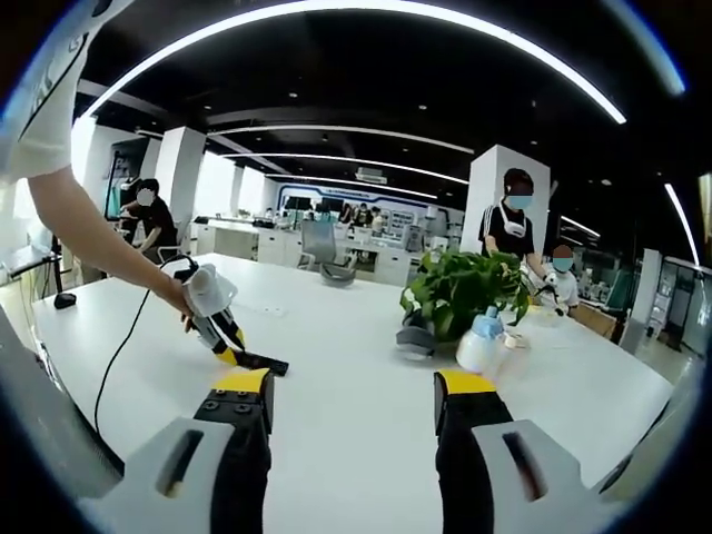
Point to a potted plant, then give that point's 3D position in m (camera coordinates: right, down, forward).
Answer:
(462, 292), at (0.266, 0.060, 0.532)

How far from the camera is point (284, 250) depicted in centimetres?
329.0

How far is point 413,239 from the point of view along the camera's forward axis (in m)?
3.42

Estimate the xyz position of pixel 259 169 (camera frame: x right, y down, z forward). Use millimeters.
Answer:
(-2450, -2556, 5404)

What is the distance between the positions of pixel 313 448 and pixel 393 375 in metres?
0.26

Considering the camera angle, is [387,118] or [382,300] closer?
[382,300]

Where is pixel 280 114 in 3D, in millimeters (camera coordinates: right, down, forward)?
(-1356, -2862, 3544)

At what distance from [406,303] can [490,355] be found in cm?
30.0

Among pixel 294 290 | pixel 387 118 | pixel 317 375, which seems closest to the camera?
pixel 317 375

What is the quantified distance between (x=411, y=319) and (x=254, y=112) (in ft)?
15.26

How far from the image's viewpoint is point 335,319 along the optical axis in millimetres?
709

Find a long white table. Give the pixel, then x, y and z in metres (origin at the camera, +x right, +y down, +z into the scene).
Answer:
(356,334), at (0.008, 0.186, 0.638)

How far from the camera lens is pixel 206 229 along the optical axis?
136.50 inches

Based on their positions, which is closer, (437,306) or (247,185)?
(437,306)

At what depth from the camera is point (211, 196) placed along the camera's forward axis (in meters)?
4.80

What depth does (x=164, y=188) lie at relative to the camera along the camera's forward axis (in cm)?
343.1

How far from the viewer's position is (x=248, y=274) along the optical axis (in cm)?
101.1

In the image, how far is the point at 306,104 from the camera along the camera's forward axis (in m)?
3.24

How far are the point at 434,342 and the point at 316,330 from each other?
0.31 m
